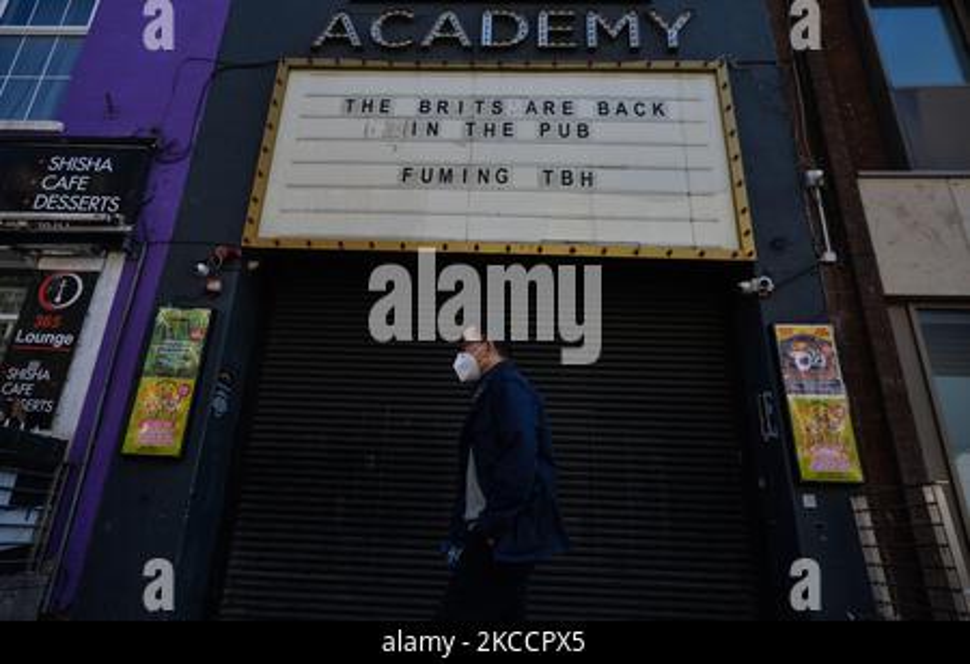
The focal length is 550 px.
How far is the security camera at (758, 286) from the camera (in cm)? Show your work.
Endpoints: (740, 292), (774, 283)
Physical size ≈ 37.0 cm
Size in pixels = √((774 - 740)² + (292 - 283)²) = 35 px
Depth = focal length · physical size / size in pixels = 550 · 37.0 / 35 = 581.4 cm
